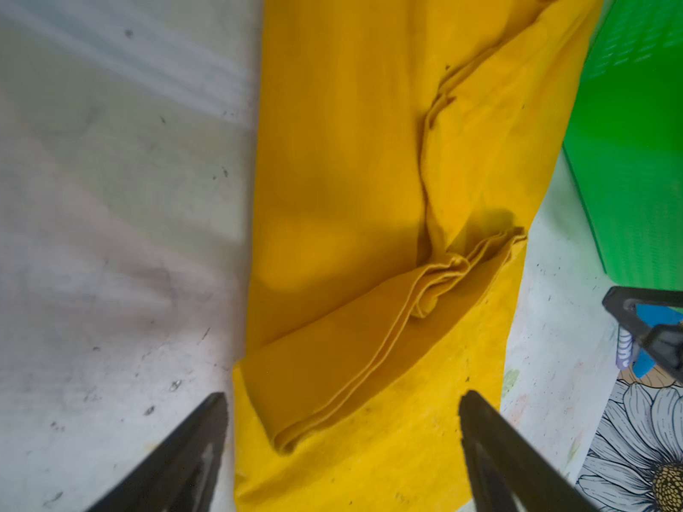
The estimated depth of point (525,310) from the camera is 27.1 cm.
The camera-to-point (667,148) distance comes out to 17.0 cm.
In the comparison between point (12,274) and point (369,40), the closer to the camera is point (12,274).
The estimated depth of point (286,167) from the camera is 11.0 cm.
